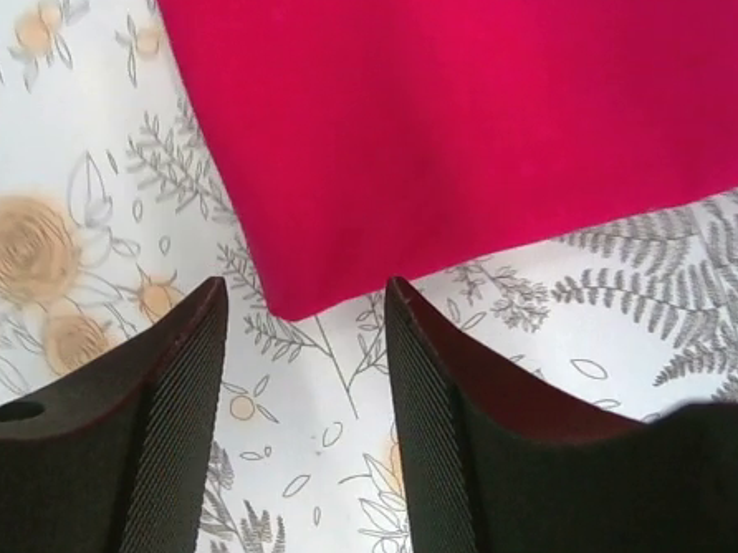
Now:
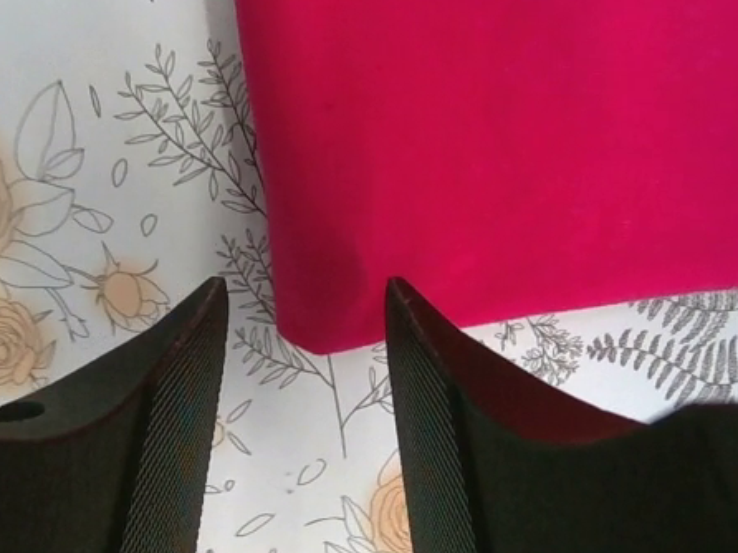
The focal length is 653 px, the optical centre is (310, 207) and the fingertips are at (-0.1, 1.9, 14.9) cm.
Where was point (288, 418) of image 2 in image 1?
[302, 387]
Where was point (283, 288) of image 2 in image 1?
[262, 276]
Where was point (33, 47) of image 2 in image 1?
[68, 134]
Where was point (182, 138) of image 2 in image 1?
[175, 176]
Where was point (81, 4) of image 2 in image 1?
[92, 98]
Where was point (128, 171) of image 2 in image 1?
[143, 208]
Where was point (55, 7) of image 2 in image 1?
[76, 105]
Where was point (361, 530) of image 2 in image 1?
[388, 485]
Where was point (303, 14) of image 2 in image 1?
[229, 66]
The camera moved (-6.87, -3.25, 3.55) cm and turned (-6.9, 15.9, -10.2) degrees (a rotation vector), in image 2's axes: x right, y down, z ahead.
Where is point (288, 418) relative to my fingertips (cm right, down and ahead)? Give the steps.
In image 1: (302, 387)
Lens distortion: small
With the camera's turn undone = (302, 387) rotated by (6.9, -15.9, 10.2) degrees = (92, 291)
Parallax in x = 92 - 288 = -196 px
Pixels from centre = 92 - 310 = -218 px
Depth = (focal length * move right - pixels from centre * move ahead) / parallax = (653 * (-6.87) - (-218) * 3.55) / (-196) = (-4486.11 - (-773.9)) / (-196) = -3712.21 / (-196) = 18.9 cm
Right of the camera = (x - centre x) * depth / focal length = (288 - 310) * 18.9 / 653 = -0.6 cm
Down from the camera = (y - centre y) * depth / focal length = (418 - 207) * 18.9 / 653 = 6.1 cm
From the fingertips = (right, down, depth) - fingertips = (-0.6, 6.1, 18.9) - (-0.1, 1.9, 14.9) = (-0.5, 4.2, 4.0) cm
Between the fingers? no
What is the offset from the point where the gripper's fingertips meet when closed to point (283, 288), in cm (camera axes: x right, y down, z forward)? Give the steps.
In image 1: (262, 276)
Lens distortion: small
With the camera's turn undone = (262, 276) rotated by (6.9, -15.9, 10.2) degrees = (67, 172)
Parallax in x = 67 - 283 = -216 px
Pixels from centre = 67 - 310 = -243 px
Depth = (focal length * move right - pixels from centre * move ahead) / parallax = (653 * (-6.87) - (-243) * 3.55) / (-216) = (-4486.11 - (-862.65)) / (-216) = -3623.46 / (-216) = 16.8 cm
Right of the camera = (x - centre x) * depth / focal length = (283 - 310) * 16.8 / 653 = -0.7 cm
Down from the camera = (y - centre y) * depth / focal length = (288 - 207) * 16.8 / 653 = 2.1 cm
From the fingertips = (right, down, depth) - fingertips = (-0.7, 2.1, 16.8) - (-0.1, 1.9, 14.9) = (-0.6, 0.2, 1.9) cm
Between the fingers? maybe
